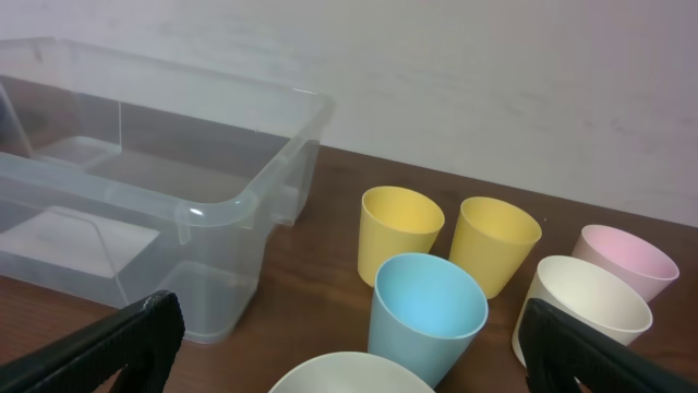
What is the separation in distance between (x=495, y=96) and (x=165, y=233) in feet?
1.66

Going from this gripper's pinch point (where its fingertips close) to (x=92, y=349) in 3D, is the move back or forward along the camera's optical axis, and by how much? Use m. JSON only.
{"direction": "back", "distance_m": 0.027}

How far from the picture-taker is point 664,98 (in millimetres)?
507

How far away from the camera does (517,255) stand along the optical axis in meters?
0.32

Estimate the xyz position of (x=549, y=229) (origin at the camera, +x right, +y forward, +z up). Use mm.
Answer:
(289, 499, -49)

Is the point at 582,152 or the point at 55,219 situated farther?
the point at 582,152

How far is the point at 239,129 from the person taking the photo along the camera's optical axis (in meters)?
0.42

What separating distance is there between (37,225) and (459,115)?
52.7 cm

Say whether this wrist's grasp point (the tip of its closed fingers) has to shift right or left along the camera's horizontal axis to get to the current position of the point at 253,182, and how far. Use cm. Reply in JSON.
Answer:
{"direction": "left", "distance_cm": 5.6}

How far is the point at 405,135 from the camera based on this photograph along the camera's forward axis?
59.3cm

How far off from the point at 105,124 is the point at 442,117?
485 mm

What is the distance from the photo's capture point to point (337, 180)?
0.53 metres

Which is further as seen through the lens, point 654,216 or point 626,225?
point 654,216

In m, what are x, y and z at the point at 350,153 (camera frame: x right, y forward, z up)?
(0.008, 0.616, 0.072)

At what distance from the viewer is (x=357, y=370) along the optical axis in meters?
0.23

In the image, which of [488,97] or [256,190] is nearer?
[256,190]

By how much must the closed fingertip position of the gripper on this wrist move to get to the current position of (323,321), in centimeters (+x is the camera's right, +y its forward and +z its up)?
(-1.9, 20.7, -7.3)

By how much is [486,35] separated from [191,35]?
0.45 metres

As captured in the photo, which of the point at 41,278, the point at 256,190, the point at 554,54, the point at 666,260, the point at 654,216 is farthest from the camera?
the point at 654,216

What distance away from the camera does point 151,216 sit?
189 mm

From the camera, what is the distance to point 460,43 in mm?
510

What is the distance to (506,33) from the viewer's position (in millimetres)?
496

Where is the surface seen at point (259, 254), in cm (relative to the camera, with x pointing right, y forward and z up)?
(-7.0, 28.5, -4.8)

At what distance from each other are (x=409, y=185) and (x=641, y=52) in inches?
14.36

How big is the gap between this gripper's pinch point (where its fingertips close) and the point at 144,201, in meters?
0.15

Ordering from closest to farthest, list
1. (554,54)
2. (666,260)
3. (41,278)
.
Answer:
(41,278)
(666,260)
(554,54)

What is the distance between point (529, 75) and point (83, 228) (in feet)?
1.85
